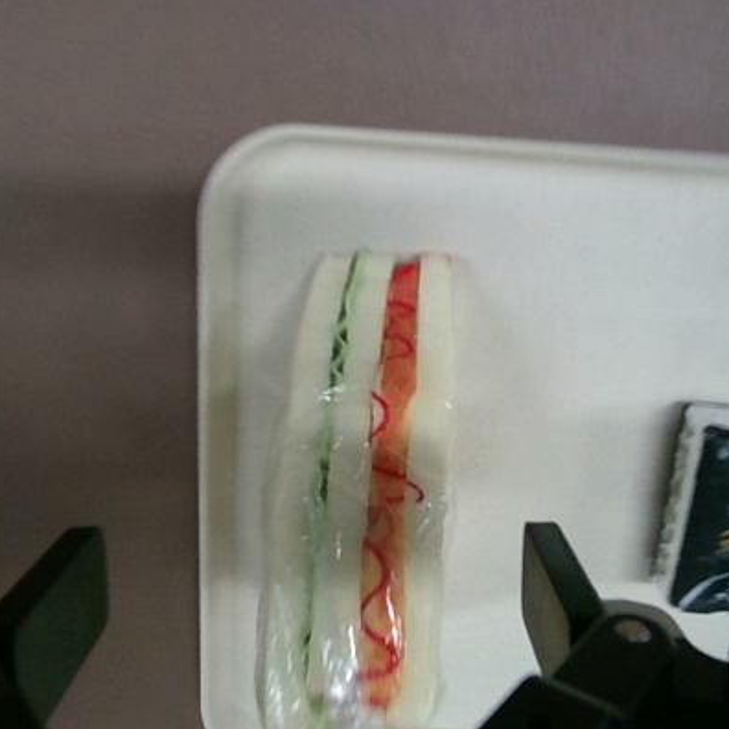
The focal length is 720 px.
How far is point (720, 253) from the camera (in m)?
0.26
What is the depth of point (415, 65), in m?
0.24
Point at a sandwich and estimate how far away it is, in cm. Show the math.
Location: (365, 485)
Endpoints: (270, 487), (450, 499)
Apparent size = √((450 - 270)² + (499 - 487)²) = 180 px
True size ≈ 5.3 cm
Distance from the camera = focal length · true size / apparent size = 720 · 5.3 / 180 = 21.2 cm
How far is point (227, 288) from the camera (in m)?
0.26
